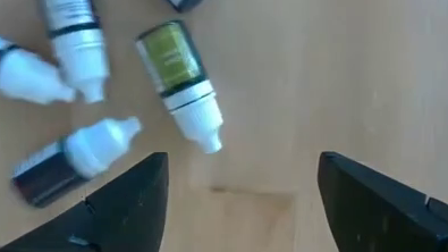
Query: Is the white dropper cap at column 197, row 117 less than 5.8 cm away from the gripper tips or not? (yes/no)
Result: Yes.
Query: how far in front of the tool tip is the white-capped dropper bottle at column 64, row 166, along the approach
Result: 0.019 m.
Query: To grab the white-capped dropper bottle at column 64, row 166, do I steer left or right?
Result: Left.
